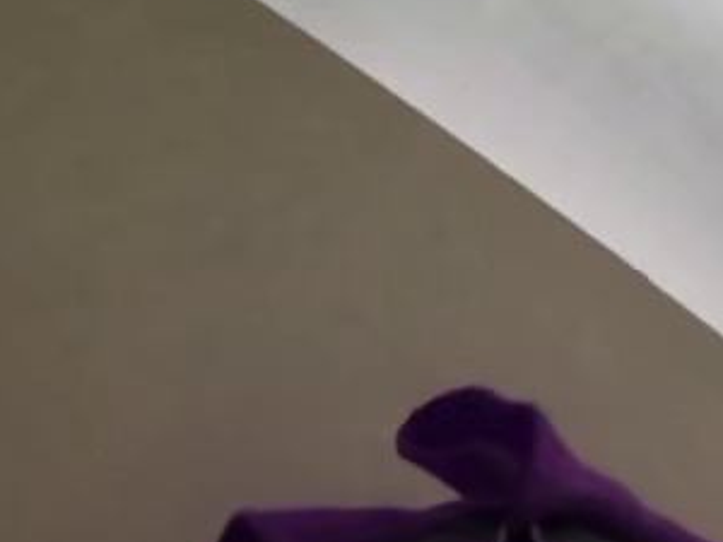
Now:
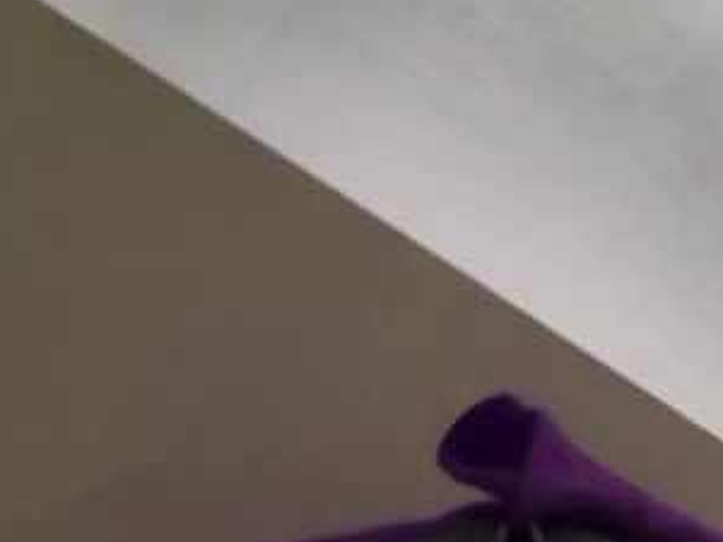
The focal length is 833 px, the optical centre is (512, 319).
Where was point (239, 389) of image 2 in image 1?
[306, 195]
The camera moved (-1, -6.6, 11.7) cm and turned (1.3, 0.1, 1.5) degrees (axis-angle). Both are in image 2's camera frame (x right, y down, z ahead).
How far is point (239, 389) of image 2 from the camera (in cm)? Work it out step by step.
In image 1: (306, 195)
Lens distortion: too large to triangulate
Depth by eye ≈ 24.4 cm
